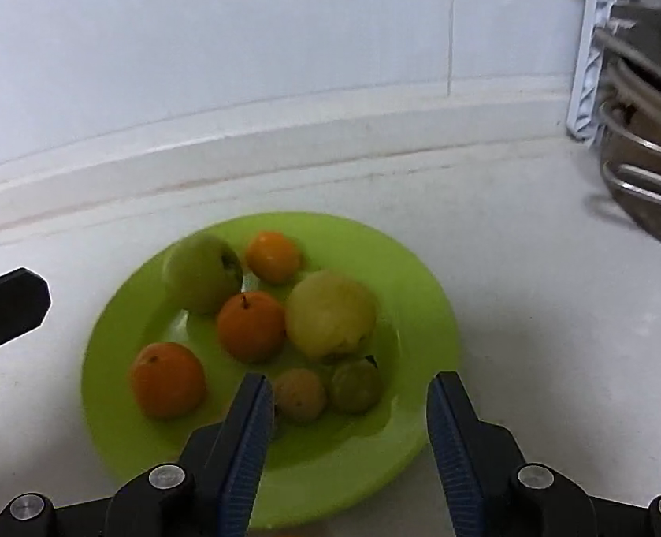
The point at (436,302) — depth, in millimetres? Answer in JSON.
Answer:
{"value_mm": 277}
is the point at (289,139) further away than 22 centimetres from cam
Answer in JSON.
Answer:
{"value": true}
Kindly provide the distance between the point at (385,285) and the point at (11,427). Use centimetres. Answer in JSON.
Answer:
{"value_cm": 26.4}
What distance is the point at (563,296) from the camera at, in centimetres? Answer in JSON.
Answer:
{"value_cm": 29.5}
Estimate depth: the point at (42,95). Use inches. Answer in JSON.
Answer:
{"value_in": 13.8}
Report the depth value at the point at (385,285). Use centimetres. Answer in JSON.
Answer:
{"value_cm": 29.8}
